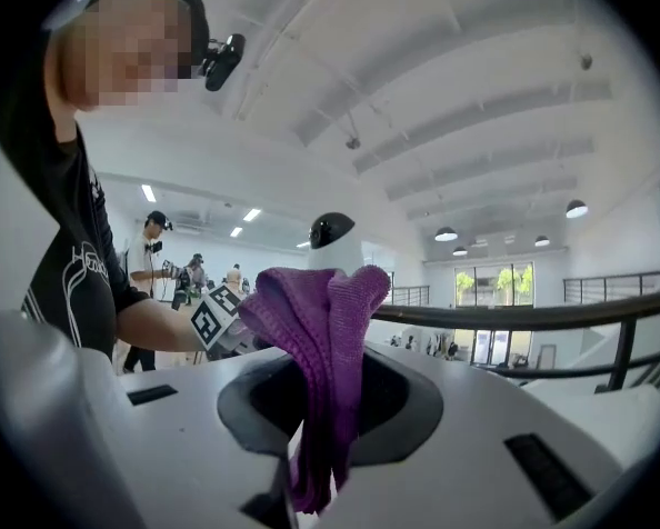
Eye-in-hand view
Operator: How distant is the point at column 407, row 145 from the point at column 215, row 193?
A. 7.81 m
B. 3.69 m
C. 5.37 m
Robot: B.
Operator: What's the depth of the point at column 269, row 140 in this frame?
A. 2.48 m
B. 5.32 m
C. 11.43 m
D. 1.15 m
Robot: A.
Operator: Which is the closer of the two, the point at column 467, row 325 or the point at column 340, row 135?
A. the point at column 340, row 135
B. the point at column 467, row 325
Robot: B.
